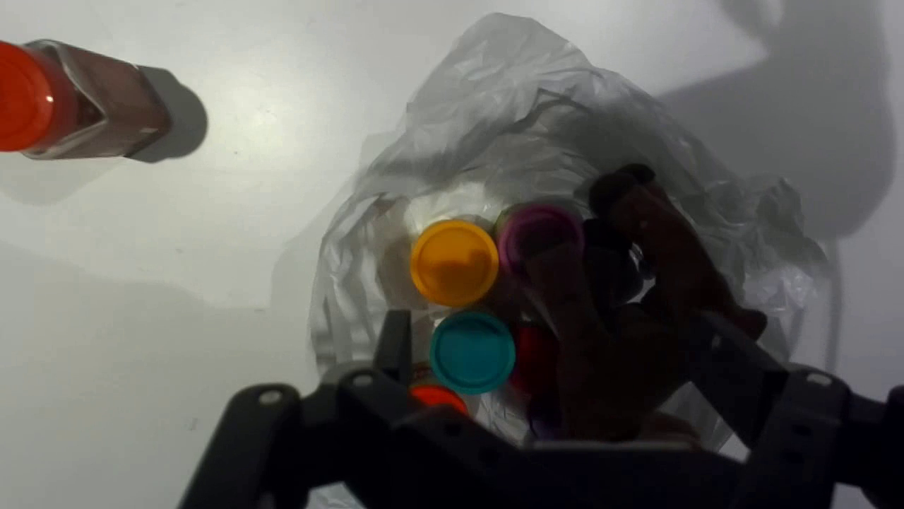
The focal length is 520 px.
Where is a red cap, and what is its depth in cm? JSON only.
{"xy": [36, 87], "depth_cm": 20.5}
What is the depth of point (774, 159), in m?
0.358
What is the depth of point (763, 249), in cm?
33.5
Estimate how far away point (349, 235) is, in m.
0.258
